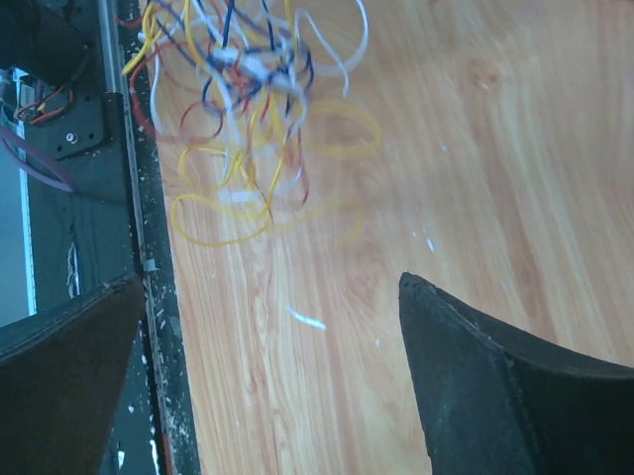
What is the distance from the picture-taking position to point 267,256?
1.113ft

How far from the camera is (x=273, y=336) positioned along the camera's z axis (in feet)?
1.085

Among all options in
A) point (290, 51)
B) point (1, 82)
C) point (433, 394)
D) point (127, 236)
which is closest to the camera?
point (433, 394)

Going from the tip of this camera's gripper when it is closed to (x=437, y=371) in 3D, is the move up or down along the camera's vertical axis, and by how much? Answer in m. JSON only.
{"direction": "down", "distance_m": 0.017}

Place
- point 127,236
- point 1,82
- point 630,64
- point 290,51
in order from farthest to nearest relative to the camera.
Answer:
point 1,82 → point 127,236 → point 290,51 → point 630,64

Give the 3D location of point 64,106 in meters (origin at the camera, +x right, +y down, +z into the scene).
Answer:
(-0.250, -0.130, 0.400)

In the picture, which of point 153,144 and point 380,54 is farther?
point 153,144

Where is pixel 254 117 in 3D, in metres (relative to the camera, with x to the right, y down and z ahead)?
(-0.054, -0.102, 0.356)

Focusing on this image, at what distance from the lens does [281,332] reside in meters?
0.329

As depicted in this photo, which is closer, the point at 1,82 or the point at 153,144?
the point at 153,144

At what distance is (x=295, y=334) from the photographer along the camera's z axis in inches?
12.85

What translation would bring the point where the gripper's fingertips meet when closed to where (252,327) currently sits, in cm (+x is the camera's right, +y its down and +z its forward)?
(-3.4, 5.4, 18.8)

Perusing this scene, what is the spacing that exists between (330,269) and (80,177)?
0.262m

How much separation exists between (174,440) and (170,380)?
4.9cm

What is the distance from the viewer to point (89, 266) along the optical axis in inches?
15.00

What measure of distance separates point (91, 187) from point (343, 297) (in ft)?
0.862

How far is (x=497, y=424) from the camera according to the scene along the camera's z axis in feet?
0.268

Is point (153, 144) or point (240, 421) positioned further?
point (153, 144)

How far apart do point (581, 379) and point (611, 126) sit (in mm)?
288

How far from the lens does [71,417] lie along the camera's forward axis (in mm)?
96

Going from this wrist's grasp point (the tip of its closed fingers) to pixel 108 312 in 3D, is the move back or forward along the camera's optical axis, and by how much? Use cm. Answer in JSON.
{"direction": "back", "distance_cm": 3.2}

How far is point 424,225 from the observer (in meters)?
0.310

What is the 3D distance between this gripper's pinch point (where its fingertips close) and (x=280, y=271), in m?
0.188

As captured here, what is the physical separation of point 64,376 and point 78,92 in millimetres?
397

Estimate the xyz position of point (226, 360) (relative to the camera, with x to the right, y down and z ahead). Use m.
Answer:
(-0.074, 0.100, 0.339)

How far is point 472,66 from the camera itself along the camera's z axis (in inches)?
12.34

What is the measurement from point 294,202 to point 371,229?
0.065 meters
